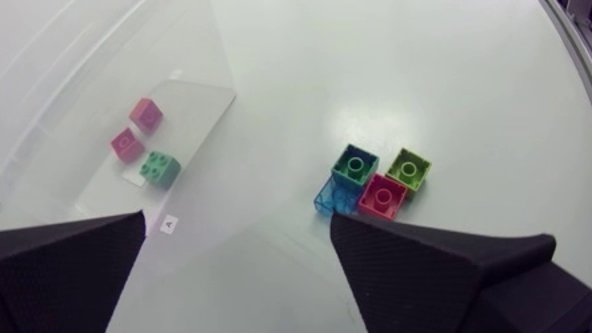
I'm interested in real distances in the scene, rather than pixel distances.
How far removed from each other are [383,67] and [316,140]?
0.130 meters

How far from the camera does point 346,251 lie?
4.00 inches

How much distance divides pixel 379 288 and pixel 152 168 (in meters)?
0.239

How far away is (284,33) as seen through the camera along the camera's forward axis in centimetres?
40.3

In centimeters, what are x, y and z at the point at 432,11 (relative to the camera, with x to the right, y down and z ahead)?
(21.9, -22.4, 38.3)

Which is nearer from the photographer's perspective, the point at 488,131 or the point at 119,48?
the point at 119,48

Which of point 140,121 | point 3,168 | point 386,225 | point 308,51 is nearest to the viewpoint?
point 386,225

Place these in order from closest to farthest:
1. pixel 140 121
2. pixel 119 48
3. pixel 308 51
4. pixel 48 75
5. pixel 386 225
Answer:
1. pixel 386 225
2. pixel 119 48
3. pixel 140 121
4. pixel 48 75
5. pixel 308 51

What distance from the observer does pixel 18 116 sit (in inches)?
8.53

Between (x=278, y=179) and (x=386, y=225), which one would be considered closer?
(x=386, y=225)

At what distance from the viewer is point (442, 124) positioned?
28.7cm

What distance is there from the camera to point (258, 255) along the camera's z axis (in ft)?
0.826

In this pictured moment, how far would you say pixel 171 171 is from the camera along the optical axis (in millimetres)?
289

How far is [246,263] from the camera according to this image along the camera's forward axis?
0.250 meters

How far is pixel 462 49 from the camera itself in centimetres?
33.4

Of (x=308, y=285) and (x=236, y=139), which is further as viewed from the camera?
(x=236, y=139)

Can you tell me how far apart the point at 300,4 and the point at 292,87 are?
192 mm

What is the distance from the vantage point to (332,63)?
35.5cm

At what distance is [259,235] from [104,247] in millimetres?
199

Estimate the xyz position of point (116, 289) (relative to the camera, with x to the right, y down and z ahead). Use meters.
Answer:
(-0.051, 0.038, 0.073)

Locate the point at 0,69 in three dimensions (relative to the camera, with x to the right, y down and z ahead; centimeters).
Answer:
(-49.0, -15.7, 30.6)

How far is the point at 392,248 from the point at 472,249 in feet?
0.079

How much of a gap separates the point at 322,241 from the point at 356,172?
0.212ft
